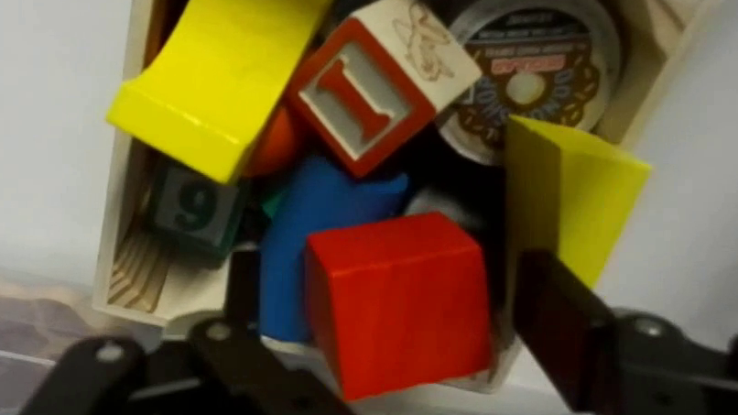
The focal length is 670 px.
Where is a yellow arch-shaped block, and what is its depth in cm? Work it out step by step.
Position in the image: (196, 103)
Opposite edges: (188, 4), (299, 60)
Size in the image = √((299 − 188)² + (60 − 4)²) = 124 px
Actual size ≈ 2.8 cm
Distance from the camera = focal length × actual size / size in the image = 670 × 2.8 / 124 = 15.1 cm
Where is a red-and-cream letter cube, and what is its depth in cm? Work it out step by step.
Position in the image: (391, 69)
Opposite edges: (317, 132), (442, 23)
Size in the image = √((442 − 317)² + (132 − 23)²) = 166 px
Actual size ≈ 4.0 cm
Distance from the camera = focal length × actual size / size in the image = 670 × 4.0 / 166 = 16.1 cm
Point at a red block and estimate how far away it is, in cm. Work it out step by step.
Position in the image: (396, 279)
Opposite edges: (310, 321), (486, 288)
Size in the image = √((486 − 310)² + (321 − 288)²) = 179 px
Actual size ≈ 4.6 cm
Distance from the camera = focal length × actual size / size in the image = 670 × 4.6 / 179 = 17.2 cm
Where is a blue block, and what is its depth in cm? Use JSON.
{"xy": [330, 202], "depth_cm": 17.9}
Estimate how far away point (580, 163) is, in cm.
15.0
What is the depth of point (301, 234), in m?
0.186
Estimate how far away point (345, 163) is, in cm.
17.1
